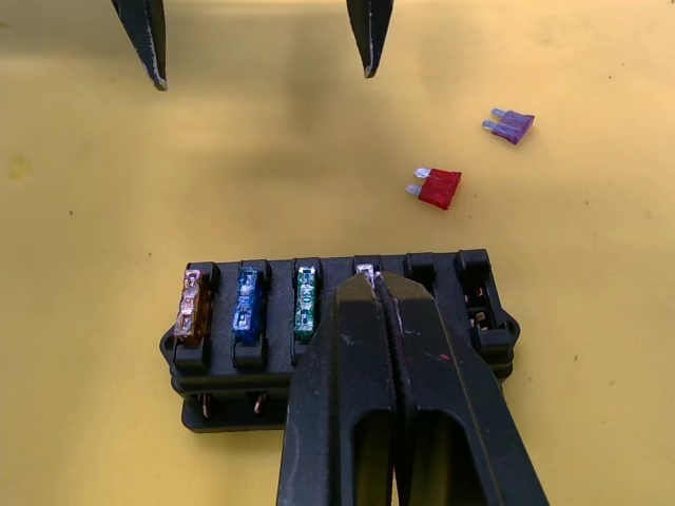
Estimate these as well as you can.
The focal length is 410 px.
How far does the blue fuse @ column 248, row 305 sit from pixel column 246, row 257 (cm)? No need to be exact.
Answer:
4 centimetres
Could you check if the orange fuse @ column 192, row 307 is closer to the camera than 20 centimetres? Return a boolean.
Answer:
true
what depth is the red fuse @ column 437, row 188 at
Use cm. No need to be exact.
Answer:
16 centimetres
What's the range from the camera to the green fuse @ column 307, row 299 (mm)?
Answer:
111 millimetres
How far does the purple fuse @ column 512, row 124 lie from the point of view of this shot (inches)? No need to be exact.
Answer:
7 inches
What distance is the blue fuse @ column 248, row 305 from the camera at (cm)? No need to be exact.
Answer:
11 centimetres
